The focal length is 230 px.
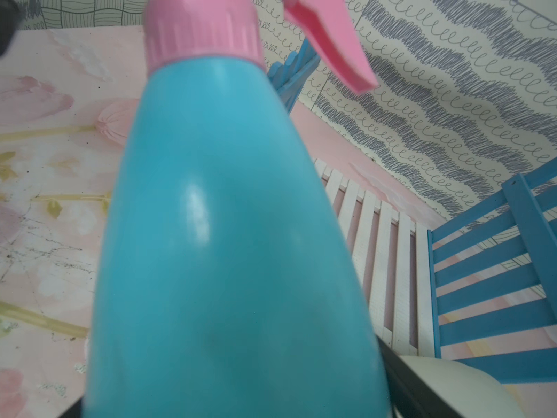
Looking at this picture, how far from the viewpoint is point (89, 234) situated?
0.21 metres

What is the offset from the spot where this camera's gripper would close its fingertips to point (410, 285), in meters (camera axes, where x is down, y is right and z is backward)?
(0.044, 0.181, -0.233)

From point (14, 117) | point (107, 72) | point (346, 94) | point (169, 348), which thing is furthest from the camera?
point (346, 94)

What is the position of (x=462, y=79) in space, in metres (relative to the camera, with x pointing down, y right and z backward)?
(-0.193, 0.290, -0.401)

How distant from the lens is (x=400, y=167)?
0.52 metres

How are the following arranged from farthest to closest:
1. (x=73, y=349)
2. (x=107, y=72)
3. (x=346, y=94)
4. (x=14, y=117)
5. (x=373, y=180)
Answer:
1. (x=346, y=94)
2. (x=373, y=180)
3. (x=107, y=72)
4. (x=14, y=117)
5. (x=73, y=349)

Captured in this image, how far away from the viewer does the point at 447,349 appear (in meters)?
0.31

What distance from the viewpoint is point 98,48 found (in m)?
0.36

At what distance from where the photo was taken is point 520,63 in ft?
1.19

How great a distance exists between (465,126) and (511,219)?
20.1 centimetres

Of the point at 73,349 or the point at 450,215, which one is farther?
the point at 450,215

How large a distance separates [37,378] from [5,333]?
4.0 centimetres

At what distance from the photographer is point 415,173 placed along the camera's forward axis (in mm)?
506

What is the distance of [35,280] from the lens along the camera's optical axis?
0.18m

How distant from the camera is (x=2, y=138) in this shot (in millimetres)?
223

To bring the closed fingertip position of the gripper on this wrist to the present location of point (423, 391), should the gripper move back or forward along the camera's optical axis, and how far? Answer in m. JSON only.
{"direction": "back", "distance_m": 0.029}

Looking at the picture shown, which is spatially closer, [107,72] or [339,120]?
[107,72]

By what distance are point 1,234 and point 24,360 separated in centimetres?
10.5

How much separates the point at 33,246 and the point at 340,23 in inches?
10.94

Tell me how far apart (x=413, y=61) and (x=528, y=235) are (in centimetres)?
30.5

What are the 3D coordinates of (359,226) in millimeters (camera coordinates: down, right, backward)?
(23, 112, -345)

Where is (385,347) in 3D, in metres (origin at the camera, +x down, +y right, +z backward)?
(0.044, 0.036, -0.084)

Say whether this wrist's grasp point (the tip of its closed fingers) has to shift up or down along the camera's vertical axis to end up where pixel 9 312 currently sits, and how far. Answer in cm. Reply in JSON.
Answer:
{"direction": "down", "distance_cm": 2.6}

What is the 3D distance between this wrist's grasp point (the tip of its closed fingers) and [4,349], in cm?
20.0

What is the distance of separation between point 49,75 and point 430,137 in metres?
0.62

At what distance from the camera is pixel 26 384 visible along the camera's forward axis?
0.481 ft

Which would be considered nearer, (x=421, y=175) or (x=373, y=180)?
(x=373, y=180)
